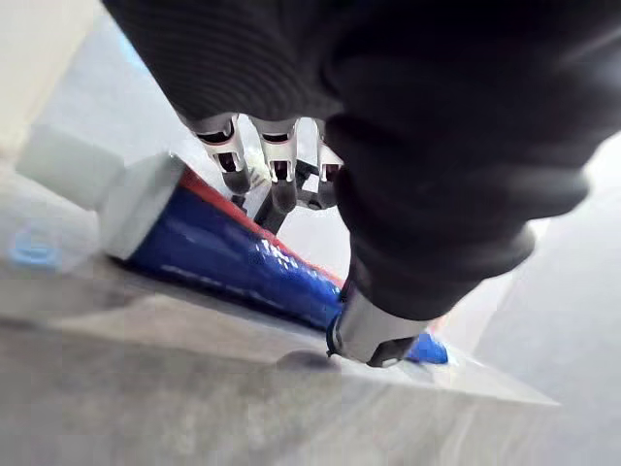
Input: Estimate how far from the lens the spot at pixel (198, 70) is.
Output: roughly 0.064 meters
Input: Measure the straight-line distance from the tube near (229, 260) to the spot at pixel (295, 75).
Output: roughly 0.064 meters
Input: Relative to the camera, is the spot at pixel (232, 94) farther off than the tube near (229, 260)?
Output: no
